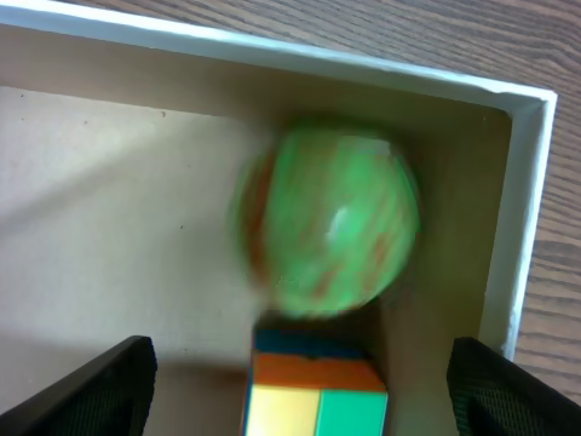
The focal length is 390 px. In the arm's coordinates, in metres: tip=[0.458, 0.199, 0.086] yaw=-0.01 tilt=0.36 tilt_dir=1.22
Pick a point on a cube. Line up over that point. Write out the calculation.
Cube: at (317, 385)
Where the gripper would land: (272, 273)
Gap right in the picture ≈ 0.012 m
Gap up in the picture ≈ -0.028 m
Picture right, in the arm's axes = (cos(yaw), sin(yaw)) = (cos(-0.01), sin(-0.01)) = (1.000, -0.010)
Picture up, in the arm's axes = (-sin(yaw), cos(yaw)) = (0.010, 1.000)
Move = gap right × picture right + gap up × picture up = 0.012 × (1.000, -0.010) + (-0.028) × (0.010, 1.000) = (0.012, -0.028) m
Target = tip + move = (0.458, 0.199) + (0.012, -0.028) = (0.470, 0.171) m
Distance to move = √(0.012² + (-0.028)²) = 0.030 m
Lined up before moving (within 0.02 m)? 0.030 ≥ 0.02, so no
